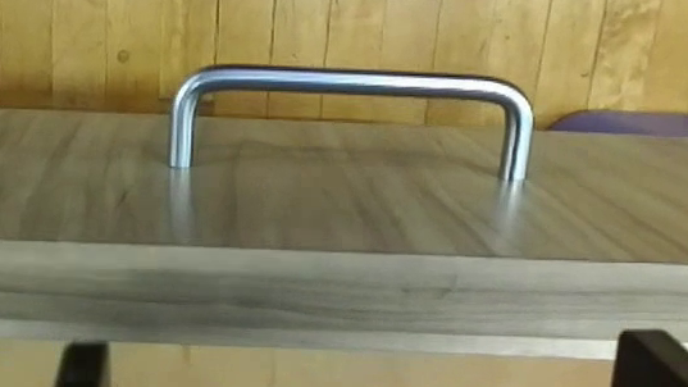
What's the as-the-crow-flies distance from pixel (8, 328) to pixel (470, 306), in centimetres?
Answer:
Roughly 11.0 centimetres
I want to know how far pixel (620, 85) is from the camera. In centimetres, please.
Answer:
Roughly 108.1 centimetres
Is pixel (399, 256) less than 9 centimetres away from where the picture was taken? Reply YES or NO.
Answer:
NO
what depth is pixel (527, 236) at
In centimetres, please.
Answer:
Roughly 24.2 centimetres
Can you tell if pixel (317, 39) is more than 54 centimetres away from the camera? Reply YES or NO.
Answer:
YES
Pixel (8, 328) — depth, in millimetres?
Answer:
Roughly 210 millimetres
